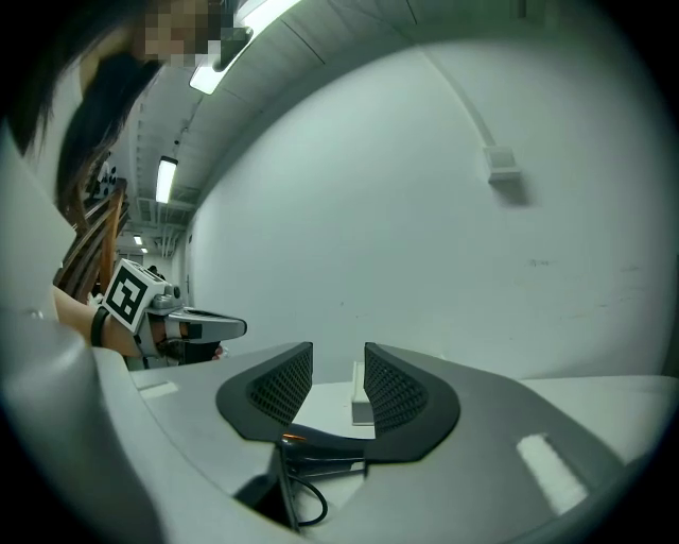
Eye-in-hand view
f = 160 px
Figure out whether the spot at pixel (220,202) or the spot at pixel (233,323) is nearer the camera. -> the spot at pixel (233,323)
The spot at pixel (251,193) is how far from the camera? -> approximately 0.920 m
Out of the spot at pixel (259,169) and the spot at pixel (457,170), which is closer in? -> the spot at pixel (457,170)
